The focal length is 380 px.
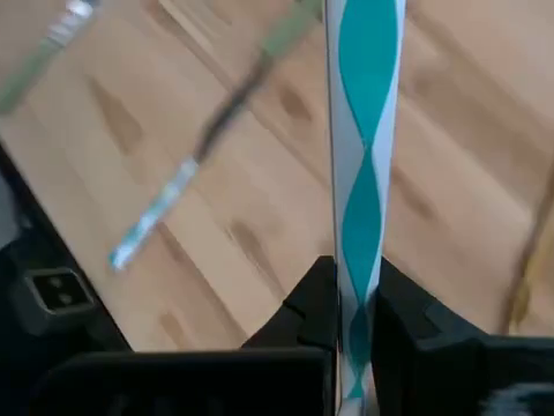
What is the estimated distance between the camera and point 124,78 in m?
0.387

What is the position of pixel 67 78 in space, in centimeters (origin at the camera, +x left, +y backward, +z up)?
(22.0, -41.5, 13.7)

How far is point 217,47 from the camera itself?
35.1 centimetres

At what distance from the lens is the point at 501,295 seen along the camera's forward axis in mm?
242

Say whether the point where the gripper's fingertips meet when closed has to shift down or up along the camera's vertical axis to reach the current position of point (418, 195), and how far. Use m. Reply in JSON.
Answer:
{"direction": "up", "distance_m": 0.028}

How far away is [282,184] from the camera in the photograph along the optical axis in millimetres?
311

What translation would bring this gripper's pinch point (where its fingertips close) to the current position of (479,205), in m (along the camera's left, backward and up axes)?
(-0.124, -0.147, 0.021)

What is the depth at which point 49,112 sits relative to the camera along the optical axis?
0.418 metres

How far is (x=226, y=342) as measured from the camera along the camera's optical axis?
0.310m

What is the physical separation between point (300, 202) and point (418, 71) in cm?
13.8

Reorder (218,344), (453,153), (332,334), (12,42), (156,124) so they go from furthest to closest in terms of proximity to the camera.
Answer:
(12,42)
(156,124)
(218,344)
(453,153)
(332,334)

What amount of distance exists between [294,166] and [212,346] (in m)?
0.163

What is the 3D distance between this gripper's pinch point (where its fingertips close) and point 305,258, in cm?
18.9

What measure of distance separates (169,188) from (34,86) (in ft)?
0.717

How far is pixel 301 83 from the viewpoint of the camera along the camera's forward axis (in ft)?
1.036

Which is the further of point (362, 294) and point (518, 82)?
point (518, 82)

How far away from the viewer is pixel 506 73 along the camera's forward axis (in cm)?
25.8

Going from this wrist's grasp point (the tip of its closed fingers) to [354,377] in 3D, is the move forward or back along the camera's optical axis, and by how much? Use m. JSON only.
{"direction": "back", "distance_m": 0.023}

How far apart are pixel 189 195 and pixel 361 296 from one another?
281 millimetres

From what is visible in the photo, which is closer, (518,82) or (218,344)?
(518,82)

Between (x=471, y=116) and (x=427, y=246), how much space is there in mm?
102

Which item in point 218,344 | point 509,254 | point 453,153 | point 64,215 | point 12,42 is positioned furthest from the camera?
point 12,42

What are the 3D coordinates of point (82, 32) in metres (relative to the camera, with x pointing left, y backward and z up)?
(0.206, -0.416, 0.186)

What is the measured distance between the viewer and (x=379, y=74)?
62 millimetres

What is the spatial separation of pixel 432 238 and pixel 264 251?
0.430 ft

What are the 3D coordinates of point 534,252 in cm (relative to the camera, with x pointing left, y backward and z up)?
(-17.6, -23.8, -3.0)

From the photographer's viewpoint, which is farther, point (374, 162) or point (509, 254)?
point (509, 254)
